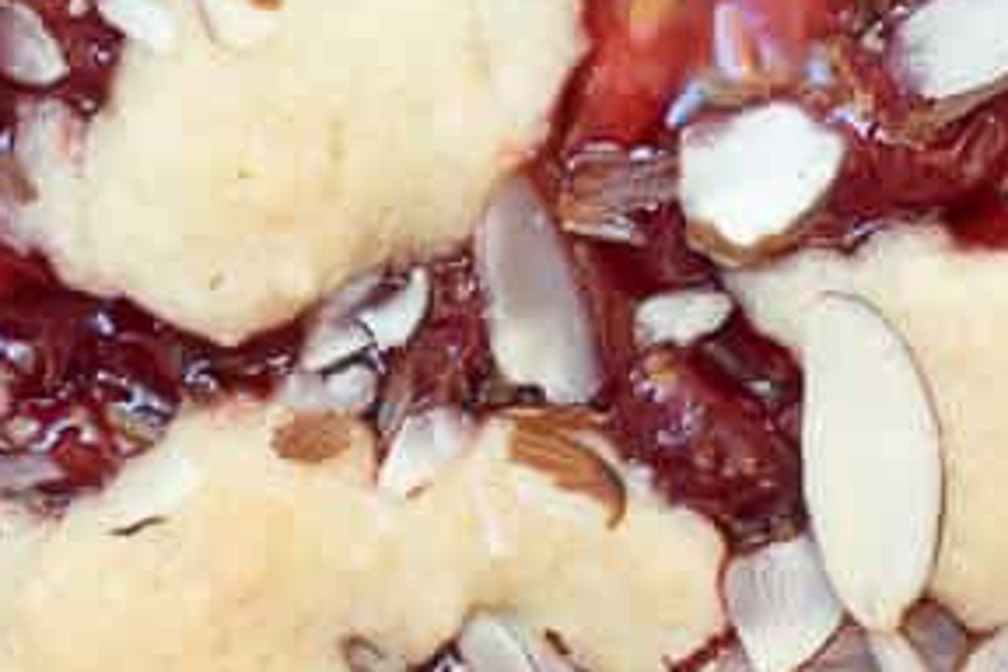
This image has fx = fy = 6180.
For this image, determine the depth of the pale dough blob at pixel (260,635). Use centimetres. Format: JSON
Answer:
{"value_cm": 40.0}
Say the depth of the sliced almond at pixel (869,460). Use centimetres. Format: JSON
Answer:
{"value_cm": 40.4}
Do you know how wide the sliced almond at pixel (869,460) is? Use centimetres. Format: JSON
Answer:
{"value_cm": 0.9}
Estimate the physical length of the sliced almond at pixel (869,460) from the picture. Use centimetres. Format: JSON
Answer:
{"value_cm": 2.2}
